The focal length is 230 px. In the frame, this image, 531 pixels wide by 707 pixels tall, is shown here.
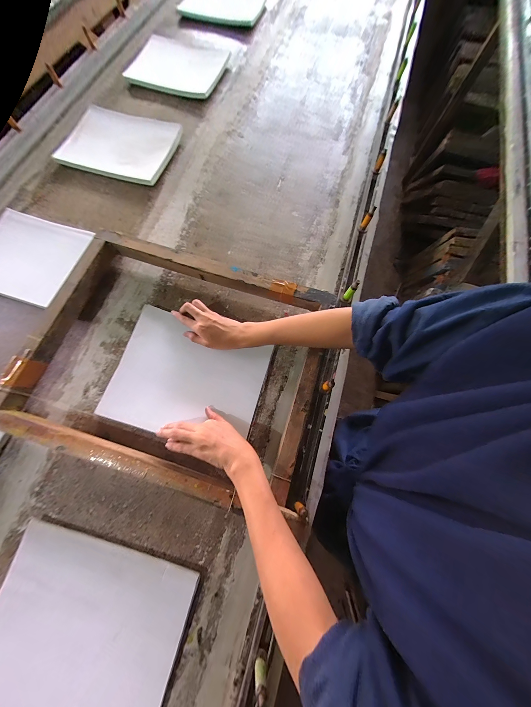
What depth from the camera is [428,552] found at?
0.159m

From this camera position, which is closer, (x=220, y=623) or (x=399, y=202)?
(x=220, y=623)

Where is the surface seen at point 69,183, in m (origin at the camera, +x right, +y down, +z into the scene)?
(-0.489, -0.425, 0.584)

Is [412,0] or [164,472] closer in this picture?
[164,472]

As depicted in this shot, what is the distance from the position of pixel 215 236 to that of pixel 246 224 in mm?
80

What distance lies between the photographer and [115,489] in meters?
0.390

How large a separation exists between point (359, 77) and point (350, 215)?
0.575 m

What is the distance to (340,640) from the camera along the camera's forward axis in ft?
0.656

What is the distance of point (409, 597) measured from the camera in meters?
0.163

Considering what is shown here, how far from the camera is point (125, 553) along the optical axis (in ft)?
1.169

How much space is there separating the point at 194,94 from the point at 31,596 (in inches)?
44.68

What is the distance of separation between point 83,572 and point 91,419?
0.730 feet

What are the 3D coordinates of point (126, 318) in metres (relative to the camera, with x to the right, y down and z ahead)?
(-0.283, -0.072, 0.477)

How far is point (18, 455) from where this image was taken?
40.2cm

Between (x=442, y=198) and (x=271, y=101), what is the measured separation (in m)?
1.226

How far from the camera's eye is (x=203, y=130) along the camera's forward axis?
2.122 ft

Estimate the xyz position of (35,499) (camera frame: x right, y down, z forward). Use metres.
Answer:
(-0.376, 0.239, 0.382)

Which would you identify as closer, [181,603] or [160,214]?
[181,603]

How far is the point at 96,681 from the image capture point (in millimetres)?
312

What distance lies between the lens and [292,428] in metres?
0.381

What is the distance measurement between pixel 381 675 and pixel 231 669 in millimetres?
289

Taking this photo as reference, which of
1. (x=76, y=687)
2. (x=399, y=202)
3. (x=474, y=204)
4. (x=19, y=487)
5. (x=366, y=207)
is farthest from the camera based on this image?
(x=399, y=202)

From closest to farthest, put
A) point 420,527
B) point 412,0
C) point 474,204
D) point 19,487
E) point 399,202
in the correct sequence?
point 420,527 → point 19,487 → point 412,0 → point 474,204 → point 399,202
